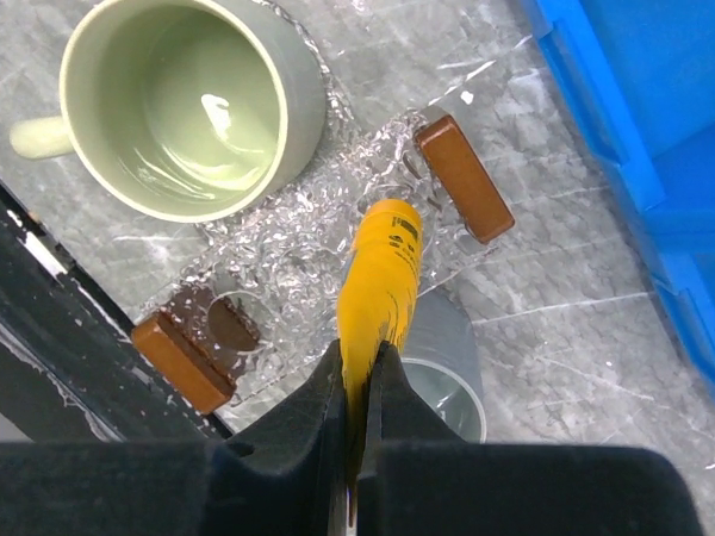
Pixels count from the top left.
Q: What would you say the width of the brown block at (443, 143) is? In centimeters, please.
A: Around 1.8 cm, I'd say.
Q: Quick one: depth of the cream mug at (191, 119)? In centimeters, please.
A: 28.3 cm or so.
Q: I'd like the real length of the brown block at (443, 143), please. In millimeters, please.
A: 58 mm or so.
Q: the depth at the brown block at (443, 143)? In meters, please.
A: I'd say 0.221 m.
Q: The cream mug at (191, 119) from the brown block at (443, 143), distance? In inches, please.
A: 5.8 in or so.
